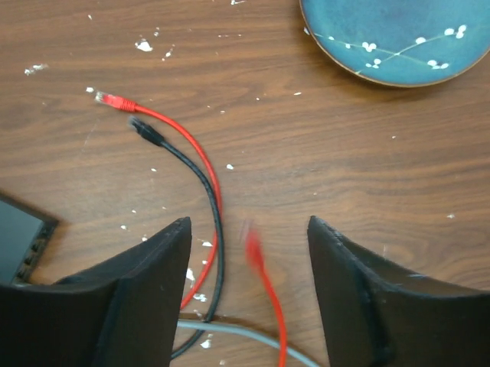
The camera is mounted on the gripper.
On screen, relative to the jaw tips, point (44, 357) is lower.
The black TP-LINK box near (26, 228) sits 29.0 cm from the camera.
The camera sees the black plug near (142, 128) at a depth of 31.6 cm.
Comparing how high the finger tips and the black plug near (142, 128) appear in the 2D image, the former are lower.
